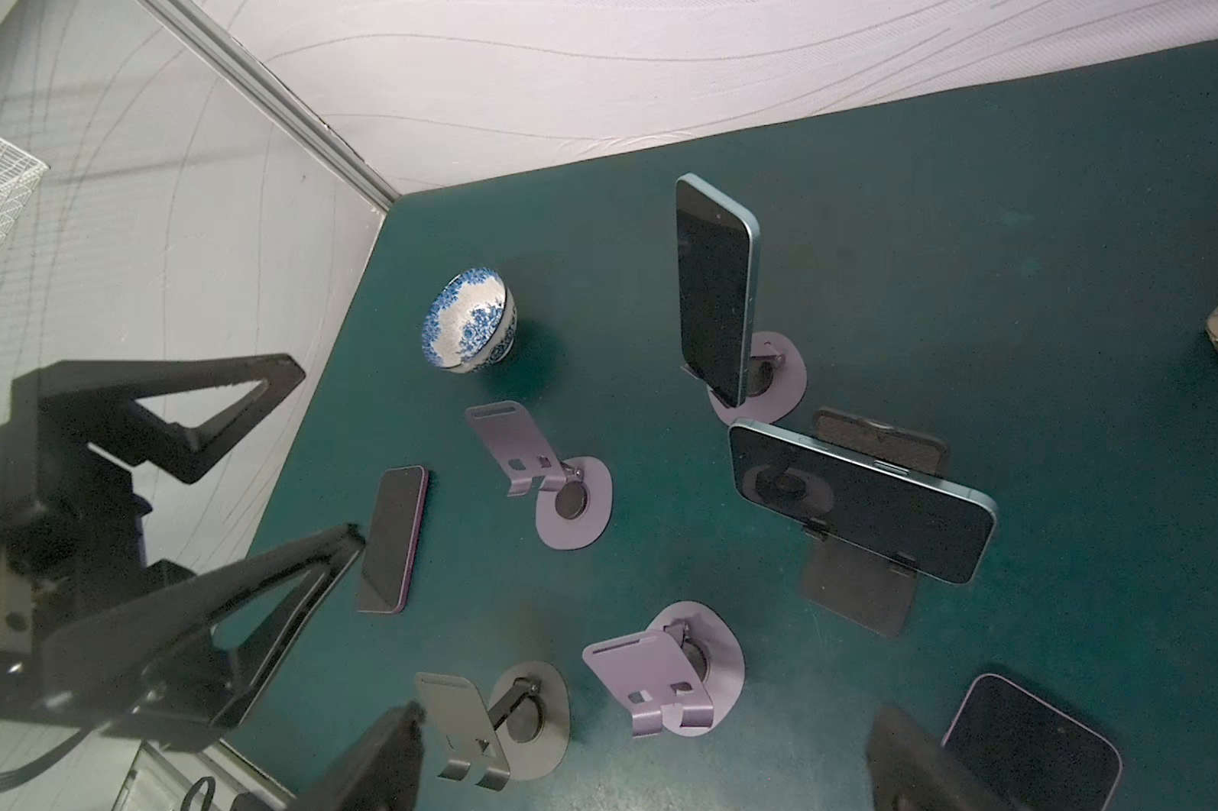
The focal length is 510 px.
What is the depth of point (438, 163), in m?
0.749
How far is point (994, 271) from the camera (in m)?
0.388
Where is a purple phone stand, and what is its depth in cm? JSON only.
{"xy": [589, 504], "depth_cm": 47.1}
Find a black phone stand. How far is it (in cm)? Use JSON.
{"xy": [859, 583], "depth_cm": 34.9}
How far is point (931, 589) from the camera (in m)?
0.337
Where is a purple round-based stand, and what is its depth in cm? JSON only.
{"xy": [767, 405], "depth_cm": 42.9}
